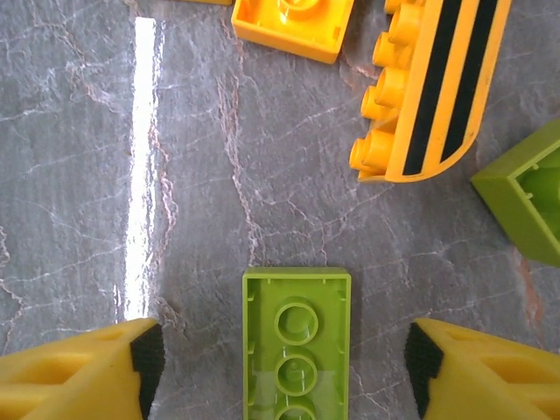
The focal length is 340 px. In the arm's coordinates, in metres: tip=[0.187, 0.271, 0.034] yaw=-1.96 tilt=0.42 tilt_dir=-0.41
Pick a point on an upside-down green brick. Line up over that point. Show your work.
Upside-down green brick: pixel (297, 346)
Where the gripper would land: (284, 321)
Offset right in the picture ≈ 0.005 m
Offset up in the picture ≈ -0.009 m
Picture right, in the arm's axes = (cos(yaw), sin(yaw)) = (cos(-1.96), sin(-1.96)) = (-0.379, -0.925)
Picture up, in the arm's axes = (-sin(yaw), cos(yaw)) = (0.925, -0.379)
Move = offset right × picture right + offset up × picture up = 0.005 × (-0.379, -0.925) + (-0.009) × (0.925, -0.379) = (-0.010, -0.001) m
New position = tip + move = (0.187, 0.271) + (-0.010, -0.001) = (0.177, 0.270) m
Length of the move = √((-0.010)² + (-0.001)²) = 0.010 m
Lined up already (within 0.02 m)? 0.010 < 0.02, so yes
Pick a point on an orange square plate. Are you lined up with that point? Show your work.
Orange square plate: pixel (289, 24)
Where the gripper would land: (284, 321)
Offset right in the picture ≈ 0.002 m
Offset up in the picture ≈ 0.088 m
Picture right, in the arm's axes = (cos(yaw), sin(yaw)) = (cos(-1.96), sin(-1.96)) = (-0.379, -0.925)
Picture up, in the arm's axes = (-sin(yaw), cos(yaw)) = (0.925, -0.379)
Move = offset right × picture right + offset up × picture up = 0.002 × (-0.379, -0.925) + 0.088 × (0.925, -0.379) = (0.081, -0.035) m
New position = tip + move = (0.187, 0.271) + (0.081, -0.035) = (0.268, 0.236) m
Length of the move = √(0.081² + (-0.035)²) = 0.088 m
Lined up (within 0.02 m)? 0.088 ≥ 0.02, so no
